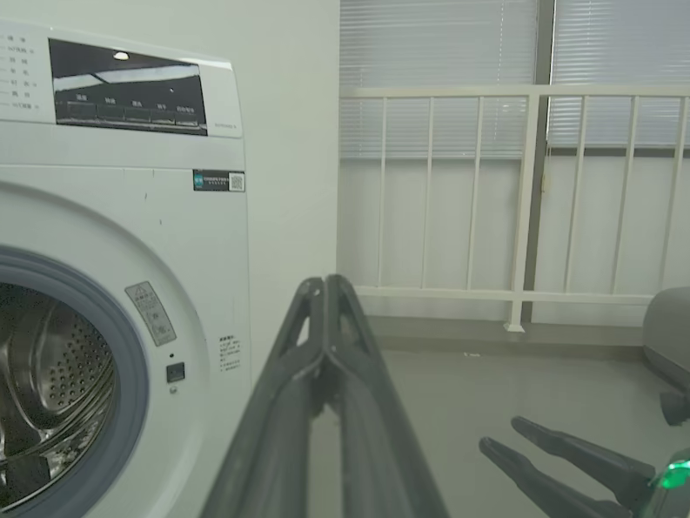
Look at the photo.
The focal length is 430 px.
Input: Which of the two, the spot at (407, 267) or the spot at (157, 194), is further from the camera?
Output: The spot at (407, 267)
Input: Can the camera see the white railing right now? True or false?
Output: True
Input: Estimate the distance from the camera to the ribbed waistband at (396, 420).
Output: This image doesn't seem to have a ribbed waistband in it.
